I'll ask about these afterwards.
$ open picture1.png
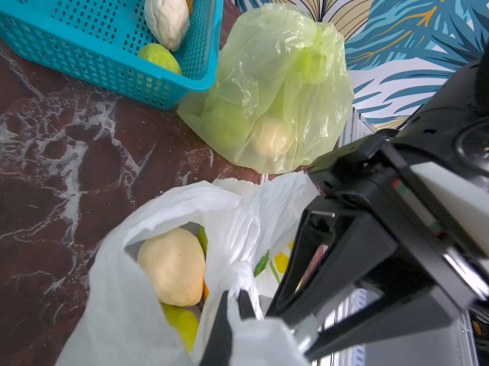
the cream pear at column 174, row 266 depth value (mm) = 210
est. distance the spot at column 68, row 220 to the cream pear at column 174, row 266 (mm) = 135
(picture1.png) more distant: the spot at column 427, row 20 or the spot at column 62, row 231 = spot at column 427, row 20
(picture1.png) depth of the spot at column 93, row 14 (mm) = 307
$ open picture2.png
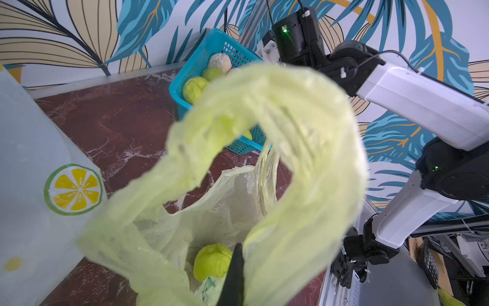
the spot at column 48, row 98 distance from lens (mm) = 328
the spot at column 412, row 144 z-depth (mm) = 589
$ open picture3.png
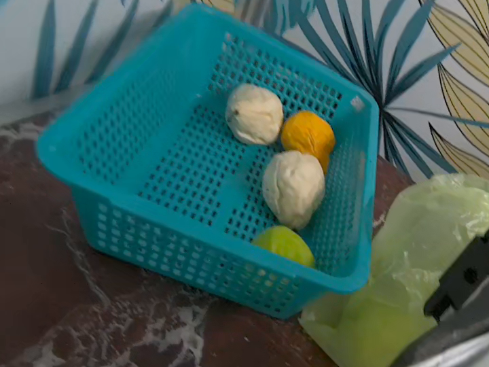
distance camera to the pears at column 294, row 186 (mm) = 509
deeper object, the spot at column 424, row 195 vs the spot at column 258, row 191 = spot at column 258, row 191
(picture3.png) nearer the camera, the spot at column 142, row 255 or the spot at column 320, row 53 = spot at column 142, row 255
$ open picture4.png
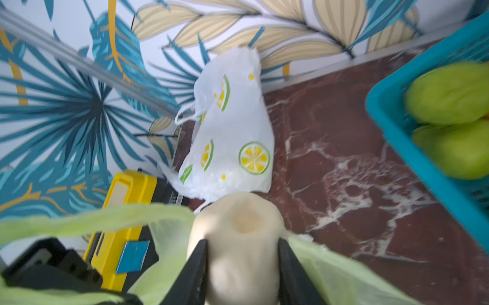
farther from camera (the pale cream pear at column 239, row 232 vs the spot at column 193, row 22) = spot at column 193, row 22
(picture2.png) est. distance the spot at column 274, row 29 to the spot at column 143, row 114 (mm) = 335
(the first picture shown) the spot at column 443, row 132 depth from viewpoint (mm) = 117
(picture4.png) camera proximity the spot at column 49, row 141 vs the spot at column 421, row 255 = spot at column 421, row 255
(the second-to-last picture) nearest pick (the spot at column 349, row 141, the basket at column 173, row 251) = basket at column 173, row 251
